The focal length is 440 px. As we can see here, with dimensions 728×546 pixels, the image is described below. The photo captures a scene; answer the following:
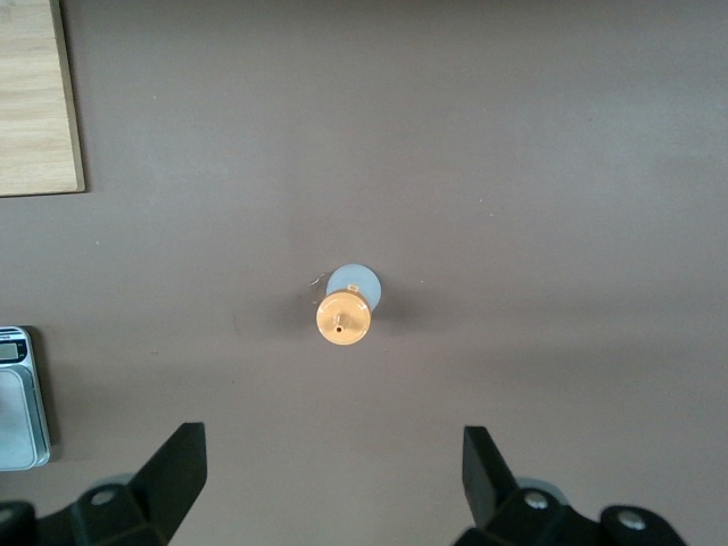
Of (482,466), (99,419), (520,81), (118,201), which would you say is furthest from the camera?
(99,419)

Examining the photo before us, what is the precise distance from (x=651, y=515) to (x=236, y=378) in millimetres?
576

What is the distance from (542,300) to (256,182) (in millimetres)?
405

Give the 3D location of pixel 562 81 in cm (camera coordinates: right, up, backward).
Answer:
(24.2, 23.9, -54.0)

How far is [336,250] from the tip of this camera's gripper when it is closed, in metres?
0.427

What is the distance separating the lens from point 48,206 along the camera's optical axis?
583mm

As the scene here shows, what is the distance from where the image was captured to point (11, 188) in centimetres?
56.5

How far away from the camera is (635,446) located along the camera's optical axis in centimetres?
60.5

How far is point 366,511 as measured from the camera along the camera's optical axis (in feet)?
2.077

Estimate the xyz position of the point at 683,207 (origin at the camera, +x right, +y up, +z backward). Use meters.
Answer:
(0.404, 0.086, -0.557)

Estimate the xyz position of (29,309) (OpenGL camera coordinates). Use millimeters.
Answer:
(-469, -49, -605)

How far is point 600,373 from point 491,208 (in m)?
0.270

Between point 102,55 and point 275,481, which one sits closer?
point 102,55

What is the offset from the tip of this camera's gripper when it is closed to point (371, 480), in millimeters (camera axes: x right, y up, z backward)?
(17, -234, -462)

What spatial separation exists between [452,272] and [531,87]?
0.822 feet

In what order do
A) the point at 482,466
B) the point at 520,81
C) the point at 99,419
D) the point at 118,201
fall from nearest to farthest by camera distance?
the point at 482,466 < the point at 520,81 < the point at 118,201 < the point at 99,419

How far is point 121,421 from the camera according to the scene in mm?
625

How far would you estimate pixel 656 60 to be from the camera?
53.3cm

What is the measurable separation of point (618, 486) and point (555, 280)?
312mm

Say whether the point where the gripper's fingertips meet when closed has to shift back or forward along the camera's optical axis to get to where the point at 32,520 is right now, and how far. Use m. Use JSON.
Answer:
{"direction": "back", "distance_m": 0.060}

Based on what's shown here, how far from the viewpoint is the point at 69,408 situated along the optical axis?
0.624 metres

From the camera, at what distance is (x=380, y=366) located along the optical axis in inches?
23.66

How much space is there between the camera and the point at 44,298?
602mm

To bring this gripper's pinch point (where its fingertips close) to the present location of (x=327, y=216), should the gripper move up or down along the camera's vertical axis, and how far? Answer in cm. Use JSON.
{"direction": "up", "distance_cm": 13.5}

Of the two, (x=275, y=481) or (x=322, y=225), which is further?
(x=275, y=481)

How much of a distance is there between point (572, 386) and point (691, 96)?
15.56 inches

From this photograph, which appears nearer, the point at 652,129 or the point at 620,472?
the point at 652,129
